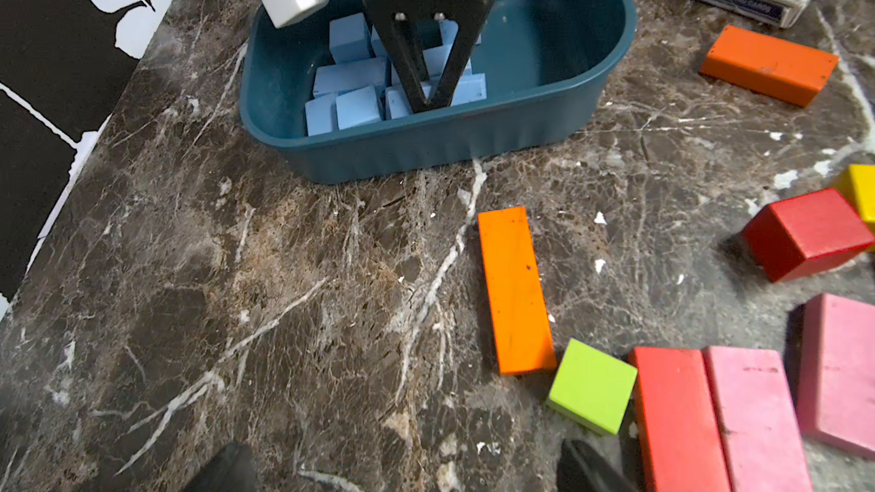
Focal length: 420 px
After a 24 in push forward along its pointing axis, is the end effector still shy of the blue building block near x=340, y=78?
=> no
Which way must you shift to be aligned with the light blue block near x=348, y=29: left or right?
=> left
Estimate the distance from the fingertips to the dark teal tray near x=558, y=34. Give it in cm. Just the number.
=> 31.1
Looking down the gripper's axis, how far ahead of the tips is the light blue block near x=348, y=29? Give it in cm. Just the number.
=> 30.4
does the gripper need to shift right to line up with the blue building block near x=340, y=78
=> no
